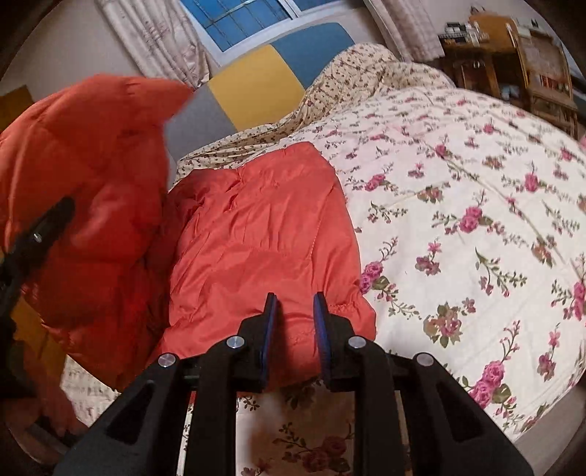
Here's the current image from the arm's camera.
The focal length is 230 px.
Depth of the spot at pixel column 256, row 176 from the viewer?
~9.9 in
Farther one, the flowery bedspread at column 457, row 190 or the yellow-blue-grey headboard at column 264, row 84?
the yellow-blue-grey headboard
Say which is nearer to the lens: the spot at pixel column 468, row 312 or the spot at pixel column 219, row 238.
the spot at pixel column 468, row 312
what is distance of the orange puffer jacket at column 256, row 234 to the camera
~7.2 in
Not the pixel distance, the real one: how far is the spot at pixel column 258, row 114 from the yellow-blue-grey headboard at column 264, row 84?
~6.2 in
What distance is there between the orange puffer jacket at column 256, row 234 and the flowery bedspread at column 457, row 190?
~7.8 in
Would the spot at pixel column 330, row 192 be more than 14 in from the camera in this shot? Write 1 for yes and 0 for no.
0
Of the two, the spot at pixel column 308, row 242 and the spot at pixel column 312, row 87, which is closest to the camera?
the spot at pixel column 308, row 242
